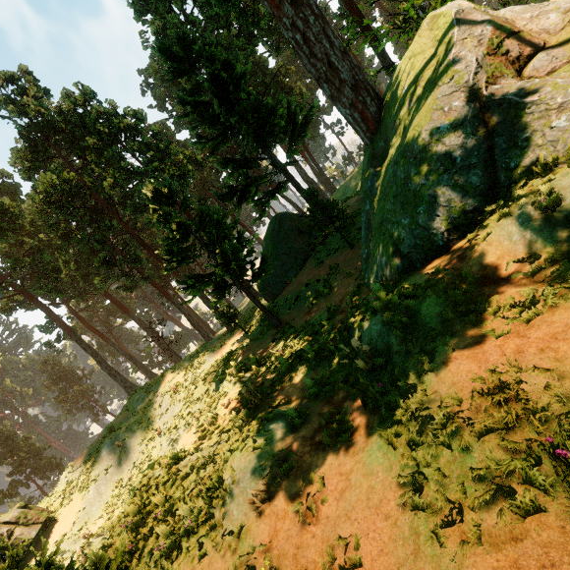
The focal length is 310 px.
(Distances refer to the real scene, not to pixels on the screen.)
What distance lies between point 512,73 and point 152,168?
24.4 meters

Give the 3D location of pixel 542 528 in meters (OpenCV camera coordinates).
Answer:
(2.29, 2.16, 2.79)

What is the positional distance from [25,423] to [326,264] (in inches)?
3376

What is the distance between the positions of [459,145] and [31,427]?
94.3m

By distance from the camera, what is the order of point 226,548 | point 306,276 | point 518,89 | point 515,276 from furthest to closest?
point 306,276 > point 518,89 > point 226,548 > point 515,276

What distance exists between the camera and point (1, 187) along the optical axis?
1658 inches

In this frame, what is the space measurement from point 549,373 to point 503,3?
20879mm

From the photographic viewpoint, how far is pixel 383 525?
404 cm

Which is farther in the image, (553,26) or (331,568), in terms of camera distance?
(553,26)

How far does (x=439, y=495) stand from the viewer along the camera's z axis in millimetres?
3719

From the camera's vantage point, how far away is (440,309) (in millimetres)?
5807

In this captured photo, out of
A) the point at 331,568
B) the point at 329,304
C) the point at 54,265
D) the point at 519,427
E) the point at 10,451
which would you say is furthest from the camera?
the point at 10,451

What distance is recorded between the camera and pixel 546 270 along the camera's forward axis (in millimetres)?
4834

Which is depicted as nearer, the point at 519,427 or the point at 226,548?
the point at 519,427

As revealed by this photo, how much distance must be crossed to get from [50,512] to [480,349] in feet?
105

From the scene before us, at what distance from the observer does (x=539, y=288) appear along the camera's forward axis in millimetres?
4686

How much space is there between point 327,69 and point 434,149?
7.17 meters

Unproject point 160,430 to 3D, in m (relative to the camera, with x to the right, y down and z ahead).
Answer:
(-8.96, 10.54, 22.57)

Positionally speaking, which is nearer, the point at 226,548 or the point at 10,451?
the point at 226,548

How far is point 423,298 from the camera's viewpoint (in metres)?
6.25

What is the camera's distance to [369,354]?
6.85 m

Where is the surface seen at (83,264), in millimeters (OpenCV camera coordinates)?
(-24126, -2395, 37471)

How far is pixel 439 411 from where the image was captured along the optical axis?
4.23 meters
